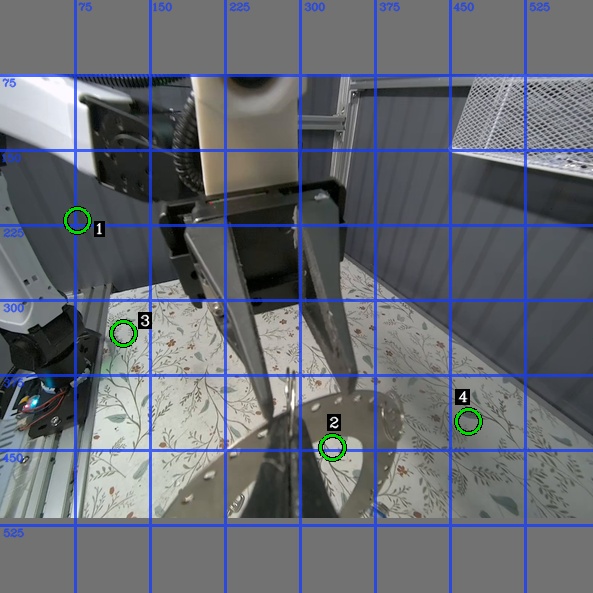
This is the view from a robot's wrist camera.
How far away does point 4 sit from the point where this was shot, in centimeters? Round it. 43
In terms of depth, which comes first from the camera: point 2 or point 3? point 2
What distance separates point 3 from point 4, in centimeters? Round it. 69
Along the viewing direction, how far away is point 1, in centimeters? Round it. 59
